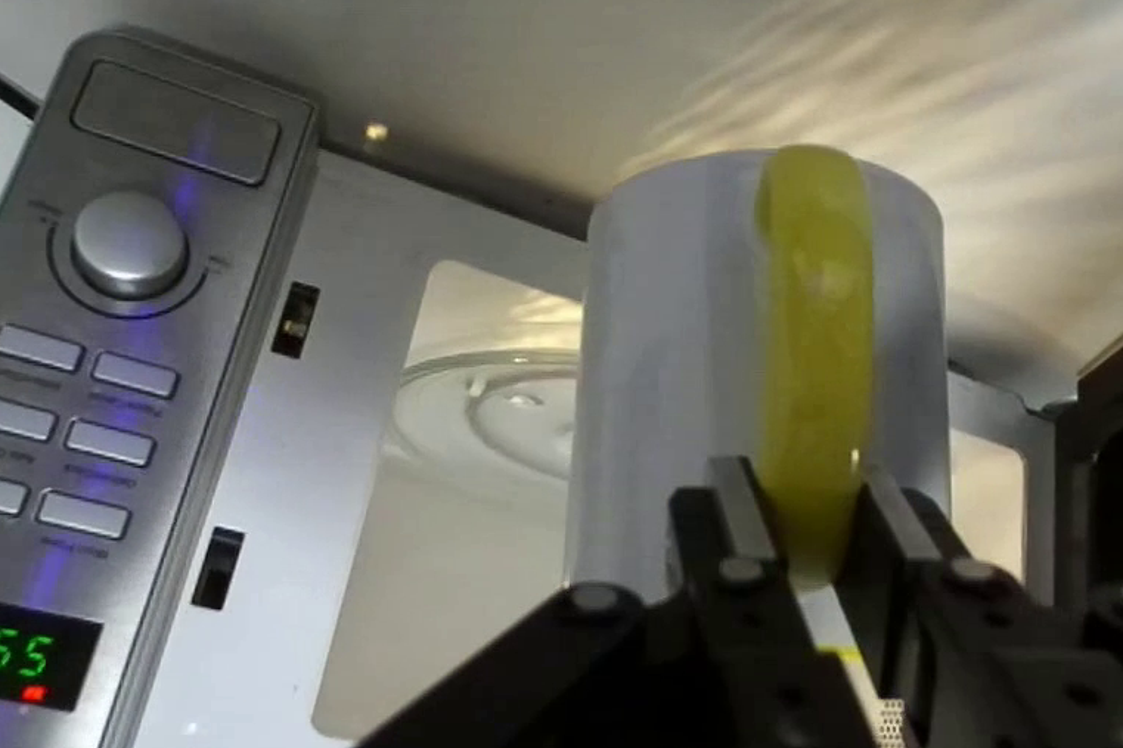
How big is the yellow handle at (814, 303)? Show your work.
Physical span ≈ 7.2 cm
Edge pixels: (814, 148), (814, 583)
Span in pixels = 583 − 148 = 435 px
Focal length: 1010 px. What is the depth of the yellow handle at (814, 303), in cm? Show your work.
Distance from the camera = focal length × physical span ÷ span in pixels = 1010 × 7.2 ÷ 435 = 16.7 cm
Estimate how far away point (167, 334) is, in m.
0.309
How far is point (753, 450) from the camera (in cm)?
16.7
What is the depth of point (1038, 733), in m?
0.092
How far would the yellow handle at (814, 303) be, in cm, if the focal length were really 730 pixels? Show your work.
Distance from the camera = focal length × physical span ÷ span in pixels = 730 × 7.2 ÷ 435 = 12.1 cm
